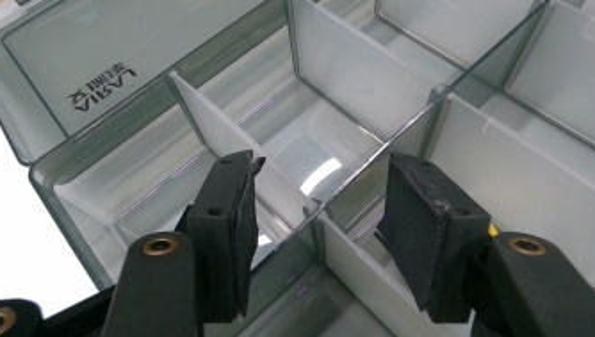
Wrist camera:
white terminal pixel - Not in view
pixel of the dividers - [337, 70]
